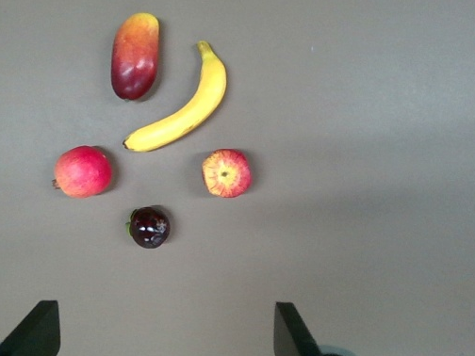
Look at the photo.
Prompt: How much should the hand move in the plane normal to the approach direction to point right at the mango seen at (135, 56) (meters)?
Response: The sideways and vertical offset from the gripper's axis to the mango seen at (135, 56) is 0.064 meters to the left and 0.204 meters up.

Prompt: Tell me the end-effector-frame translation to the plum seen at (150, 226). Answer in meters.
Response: The hand-frame displacement from the fingertips to the plum seen at (150, 226) is 0.047 meters to the left, 0.032 meters down and 0.359 meters forward.

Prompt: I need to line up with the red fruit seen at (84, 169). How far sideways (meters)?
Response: About 0.137 meters to the left.

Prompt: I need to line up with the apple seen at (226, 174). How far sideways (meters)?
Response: About 0.060 meters to the right.

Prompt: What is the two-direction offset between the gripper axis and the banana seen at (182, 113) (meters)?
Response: It's 0.001 meters to the left and 0.129 meters up in the gripper's frame.

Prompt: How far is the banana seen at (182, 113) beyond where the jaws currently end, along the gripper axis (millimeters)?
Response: 363 millimeters in the pointing direction.

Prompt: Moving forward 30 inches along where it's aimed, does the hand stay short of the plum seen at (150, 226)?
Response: Nope

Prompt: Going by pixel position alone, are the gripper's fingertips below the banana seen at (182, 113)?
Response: Yep.

